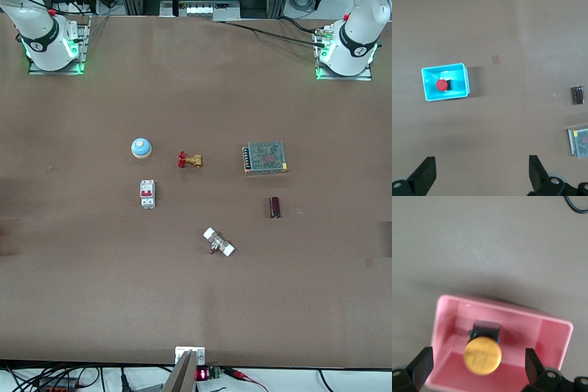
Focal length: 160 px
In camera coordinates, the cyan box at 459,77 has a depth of 58.3 cm.
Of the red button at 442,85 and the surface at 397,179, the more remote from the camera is the surface at 397,179.
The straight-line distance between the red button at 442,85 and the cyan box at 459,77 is 9.1 cm.
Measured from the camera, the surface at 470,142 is 60.0 cm away.
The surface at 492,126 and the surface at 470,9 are 42.6 cm apart.
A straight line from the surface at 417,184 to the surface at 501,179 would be 55.5 cm long.
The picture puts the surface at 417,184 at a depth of 11.4 cm.
